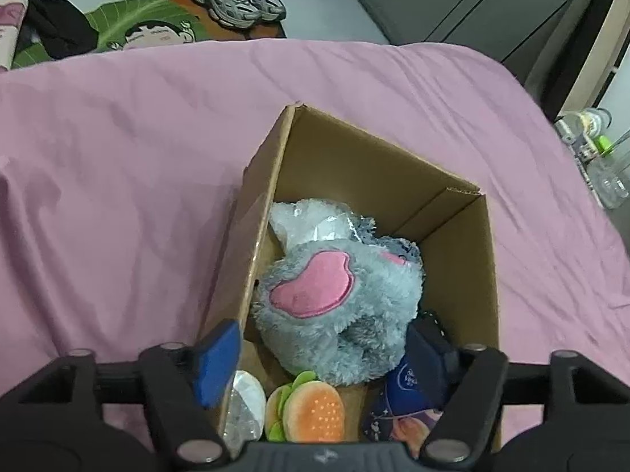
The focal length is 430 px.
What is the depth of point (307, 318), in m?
0.21
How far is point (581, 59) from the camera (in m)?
0.68
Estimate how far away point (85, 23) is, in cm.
79.0
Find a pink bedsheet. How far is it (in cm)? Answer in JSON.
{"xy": [100, 189], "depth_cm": 24.6}
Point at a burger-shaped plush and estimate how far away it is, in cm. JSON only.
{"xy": [311, 410], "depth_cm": 19.8}
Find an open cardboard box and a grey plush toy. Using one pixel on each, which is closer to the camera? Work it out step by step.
Open cardboard box: at (363, 155), depth ≈ 26.4 cm
Grey plush toy: at (334, 303), depth ≈ 20.5 cm
Depths: 20.5 < 26.4
Answer: grey plush toy
